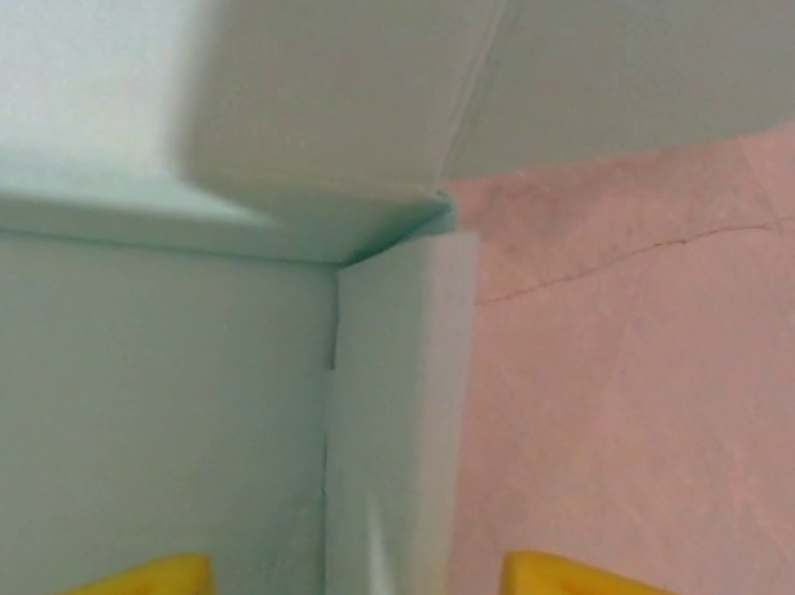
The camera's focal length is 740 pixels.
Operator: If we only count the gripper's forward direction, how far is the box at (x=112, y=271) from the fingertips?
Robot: 3.5 centimetres
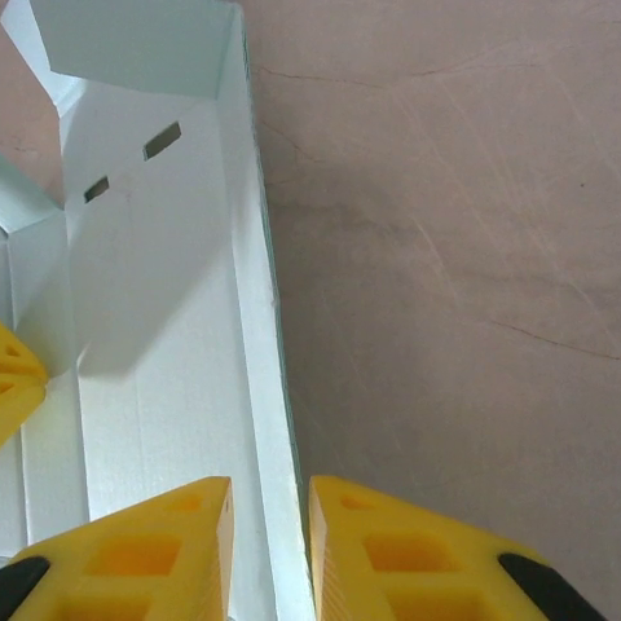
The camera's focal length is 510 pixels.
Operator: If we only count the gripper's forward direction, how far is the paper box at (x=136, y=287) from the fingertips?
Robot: 10.1 centimetres
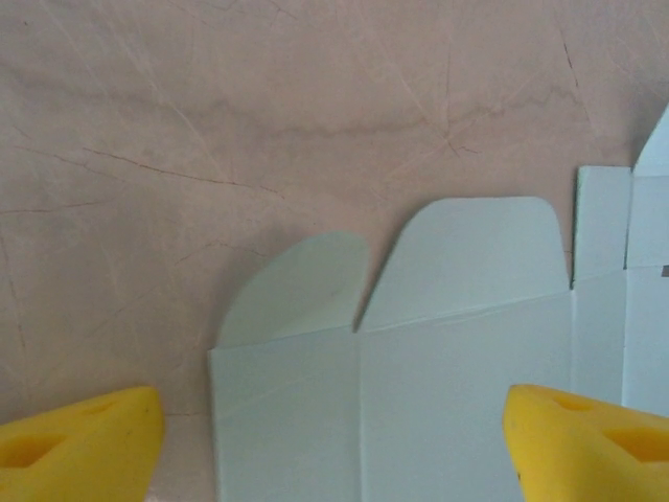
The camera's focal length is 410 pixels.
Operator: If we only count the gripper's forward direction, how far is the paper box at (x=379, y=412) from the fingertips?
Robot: 2.2 centimetres
